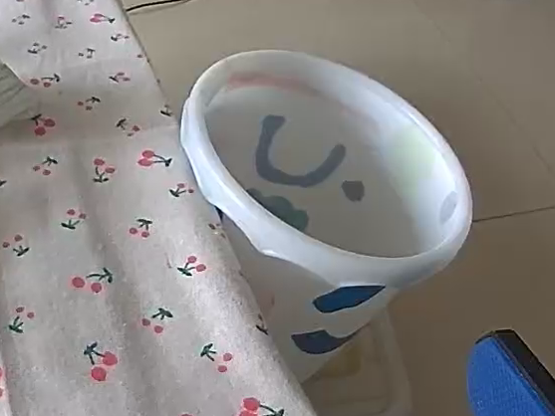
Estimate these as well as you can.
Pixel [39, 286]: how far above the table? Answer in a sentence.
Measured up from the table, pixel [39, 286] is at 0 millimetres.
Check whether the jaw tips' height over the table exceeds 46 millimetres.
yes
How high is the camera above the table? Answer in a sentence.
The camera is 223 millimetres above the table.
